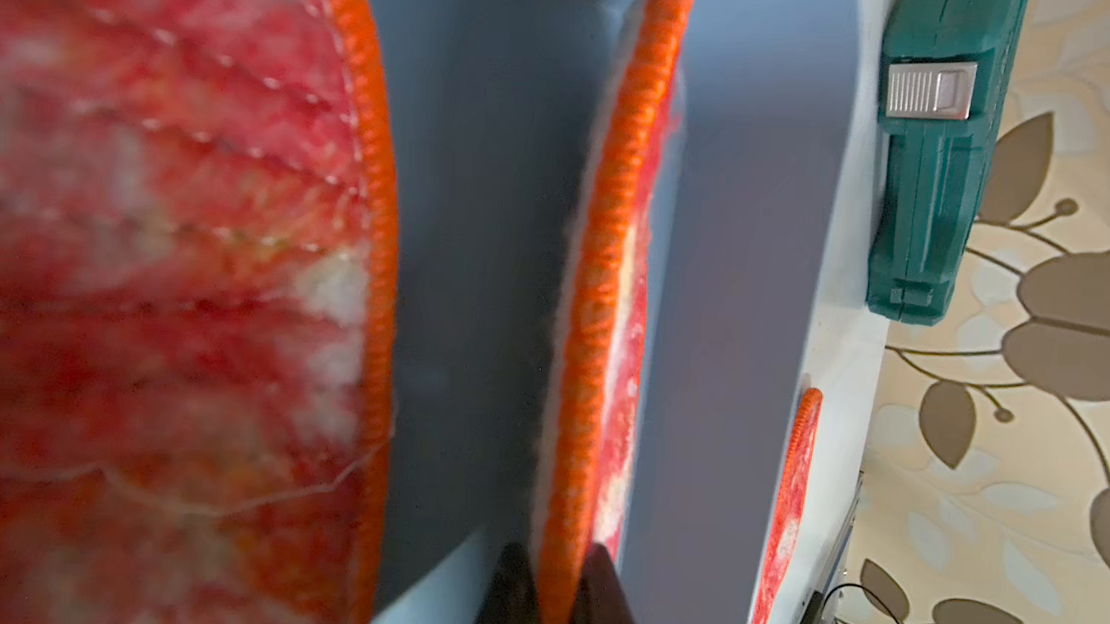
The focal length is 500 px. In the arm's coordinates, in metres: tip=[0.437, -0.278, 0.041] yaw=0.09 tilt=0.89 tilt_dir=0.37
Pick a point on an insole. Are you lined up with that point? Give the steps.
Insole: pixel (606, 229)
Going straight down, the gripper lands at: (483, 518)
Gap right in the picture ≈ 0.002 m
Gap up in the picture ≈ 0.061 m
Picture right, in the arm's axes = (cos(yaw), sin(yaw)) = (cos(0.09), sin(0.09)) = (0.996, 0.090)
Picture up, in the arm's axes = (-sin(yaw), cos(yaw)) = (-0.090, 0.996)
Move = gap right × picture right + gap up × picture up = 0.002 × (0.996, 0.090) + 0.061 × (-0.090, 0.996) = (-0.003, 0.061) m
Goal = tip + move = (0.437, -0.278) + (-0.003, 0.061) = (0.434, -0.217) m
Distance to move = √((-0.003)² + 0.061²) = 0.061 m
Lined up (within 0.02 m)? 0.061 ≥ 0.02, so no
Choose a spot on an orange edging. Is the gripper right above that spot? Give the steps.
Orange edging: pixel (586, 382)
Going straight down, the gripper lands at: (483, 518)
Gap right in the picture ≈ -0.002 m
Gap up in the picture ≈ 0.039 m
Picture right, in the arm's axes = (cos(yaw), sin(yaw)) = (cos(0.09), sin(0.09)) = (0.996, 0.090)
Picture up, in the arm's axes = (-sin(yaw), cos(yaw)) = (-0.090, 0.996)
Move = gap right × picture right + gap up × picture up = -0.002 × (0.996, 0.090) + 0.039 × (-0.090, 0.996) = (-0.006, 0.039) m
Goal = tip + move = (0.437, -0.278) + (-0.006, 0.039) = (0.431, -0.239) m
Distance to move = √((-0.006)² + 0.039²) = 0.039 m
Lined up (within 0.02 m)? 0.039 ≥ 0.02, so no
